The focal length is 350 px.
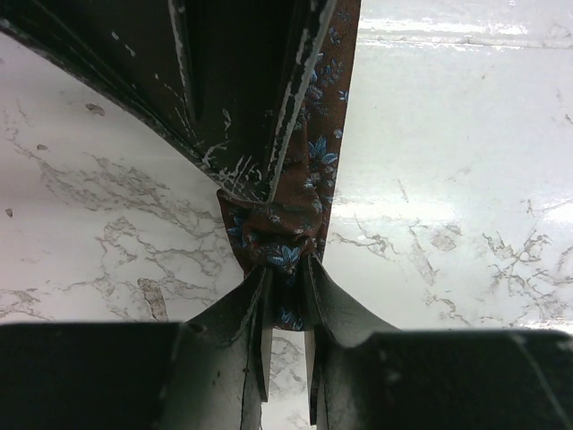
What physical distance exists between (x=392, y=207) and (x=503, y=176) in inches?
1.92

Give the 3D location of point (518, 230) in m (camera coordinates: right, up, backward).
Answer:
(0.101, -0.006, -0.156)

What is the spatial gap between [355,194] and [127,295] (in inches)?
4.42

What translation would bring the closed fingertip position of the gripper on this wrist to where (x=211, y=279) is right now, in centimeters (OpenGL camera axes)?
(-3.4, -1.0, -0.9)

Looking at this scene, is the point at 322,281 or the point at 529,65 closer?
the point at 322,281

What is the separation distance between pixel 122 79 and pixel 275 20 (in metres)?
0.035

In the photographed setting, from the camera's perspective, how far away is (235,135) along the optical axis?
0.284 ft

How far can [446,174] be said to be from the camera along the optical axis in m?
0.148

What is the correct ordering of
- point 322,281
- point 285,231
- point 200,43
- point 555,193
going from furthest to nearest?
1. point 555,193
2. point 285,231
3. point 322,281
4. point 200,43

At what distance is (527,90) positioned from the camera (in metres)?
0.139

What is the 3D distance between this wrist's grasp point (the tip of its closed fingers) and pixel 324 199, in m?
0.030

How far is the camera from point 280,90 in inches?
2.92

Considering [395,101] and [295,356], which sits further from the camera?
[295,356]

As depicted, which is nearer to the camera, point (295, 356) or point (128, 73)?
point (128, 73)

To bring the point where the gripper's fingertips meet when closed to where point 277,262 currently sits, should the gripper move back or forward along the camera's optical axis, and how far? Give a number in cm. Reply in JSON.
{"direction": "back", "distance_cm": 1.8}

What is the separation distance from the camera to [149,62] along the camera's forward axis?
72 millimetres

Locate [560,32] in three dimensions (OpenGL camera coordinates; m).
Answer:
(0.103, 0.070, -0.133)

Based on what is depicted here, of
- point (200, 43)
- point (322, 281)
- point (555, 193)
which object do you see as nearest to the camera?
point (200, 43)

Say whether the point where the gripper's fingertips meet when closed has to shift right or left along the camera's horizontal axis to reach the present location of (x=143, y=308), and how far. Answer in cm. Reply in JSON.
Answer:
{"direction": "left", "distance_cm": 6.7}

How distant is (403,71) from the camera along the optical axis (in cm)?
13.6

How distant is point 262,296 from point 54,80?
0.117 meters

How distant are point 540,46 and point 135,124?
161 millimetres

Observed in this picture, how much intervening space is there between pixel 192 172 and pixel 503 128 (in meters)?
0.129

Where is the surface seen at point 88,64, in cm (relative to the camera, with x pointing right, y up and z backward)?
(-4.1, 3.0, -6.9)

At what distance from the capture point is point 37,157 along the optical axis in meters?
0.141

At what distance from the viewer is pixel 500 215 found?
15.4 centimetres

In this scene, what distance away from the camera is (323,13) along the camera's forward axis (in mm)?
53
